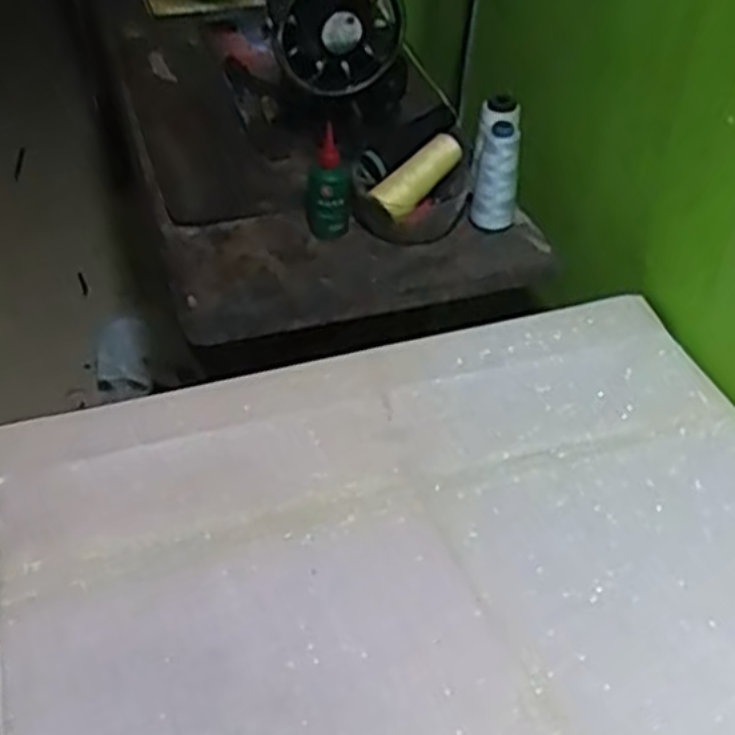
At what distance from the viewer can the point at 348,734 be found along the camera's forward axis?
0.59 meters

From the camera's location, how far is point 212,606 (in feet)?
2.14

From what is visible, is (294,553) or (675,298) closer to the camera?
(294,553)

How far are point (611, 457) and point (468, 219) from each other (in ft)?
1.15

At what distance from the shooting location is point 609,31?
926mm

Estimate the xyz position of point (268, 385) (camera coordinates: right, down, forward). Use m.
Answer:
(-0.086, 0.015, 0.806)

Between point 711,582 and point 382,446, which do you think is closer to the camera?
point 711,582

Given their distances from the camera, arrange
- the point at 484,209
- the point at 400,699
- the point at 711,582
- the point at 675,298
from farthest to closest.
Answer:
the point at 484,209
the point at 675,298
the point at 711,582
the point at 400,699

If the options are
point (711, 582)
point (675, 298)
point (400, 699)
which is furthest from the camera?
point (675, 298)

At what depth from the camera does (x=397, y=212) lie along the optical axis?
978mm

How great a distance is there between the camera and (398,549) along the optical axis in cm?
69.8

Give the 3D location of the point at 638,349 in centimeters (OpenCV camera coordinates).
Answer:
(24.1, -1.6, 84.2)

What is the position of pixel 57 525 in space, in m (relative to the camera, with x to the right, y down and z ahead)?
(-0.233, 0.119, 0.701)

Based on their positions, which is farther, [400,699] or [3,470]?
[3,470]

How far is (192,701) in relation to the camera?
1.974 feet

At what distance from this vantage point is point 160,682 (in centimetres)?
61.1

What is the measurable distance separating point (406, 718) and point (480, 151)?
596 millimetres

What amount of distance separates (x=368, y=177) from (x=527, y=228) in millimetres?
188

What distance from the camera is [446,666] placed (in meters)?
0.63

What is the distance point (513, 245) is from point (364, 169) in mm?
182

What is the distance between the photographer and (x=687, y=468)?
29.88 inches

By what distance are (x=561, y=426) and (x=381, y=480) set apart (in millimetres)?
159

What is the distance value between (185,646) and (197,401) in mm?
224
